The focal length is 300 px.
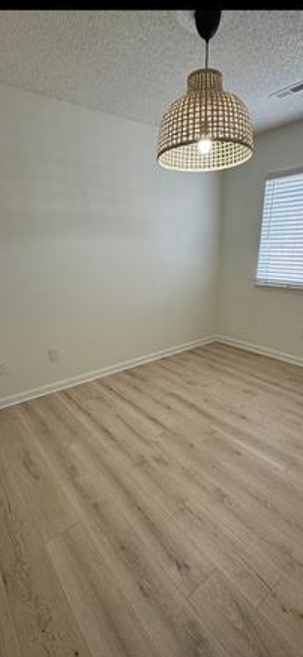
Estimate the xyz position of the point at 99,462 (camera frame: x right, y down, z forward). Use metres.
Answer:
(-0.28, 0.76, 1.59)

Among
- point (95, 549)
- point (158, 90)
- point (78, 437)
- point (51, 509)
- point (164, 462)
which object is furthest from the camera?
point (158, 90)

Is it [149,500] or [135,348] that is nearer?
[149,500]

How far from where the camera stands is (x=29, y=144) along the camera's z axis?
222 cm

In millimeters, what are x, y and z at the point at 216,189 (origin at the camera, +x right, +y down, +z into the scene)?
(712, -1430, 3306)

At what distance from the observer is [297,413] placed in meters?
2.00

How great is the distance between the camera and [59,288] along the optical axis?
2.43 metres

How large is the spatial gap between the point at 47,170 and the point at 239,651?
2.73 meters

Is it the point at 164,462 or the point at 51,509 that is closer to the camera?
the point at 51,509

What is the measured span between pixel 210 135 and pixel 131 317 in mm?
1833

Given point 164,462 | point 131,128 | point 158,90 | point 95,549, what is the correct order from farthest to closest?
point 131,128 → point 158,90 → point 164,462 → point 95,549

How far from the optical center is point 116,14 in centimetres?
150

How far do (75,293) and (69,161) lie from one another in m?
0.93

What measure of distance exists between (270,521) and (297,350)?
6.50 ft

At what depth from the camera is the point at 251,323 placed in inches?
125

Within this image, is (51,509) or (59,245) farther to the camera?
(59,245)

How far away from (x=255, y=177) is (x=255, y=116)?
535 millimetres

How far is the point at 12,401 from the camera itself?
2297mm

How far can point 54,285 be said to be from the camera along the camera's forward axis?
241cm

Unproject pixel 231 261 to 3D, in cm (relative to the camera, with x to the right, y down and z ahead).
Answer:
(91, -71, 335)

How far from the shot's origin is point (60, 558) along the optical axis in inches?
42.7

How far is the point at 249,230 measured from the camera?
3.15m

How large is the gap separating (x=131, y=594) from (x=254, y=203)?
10.7ft
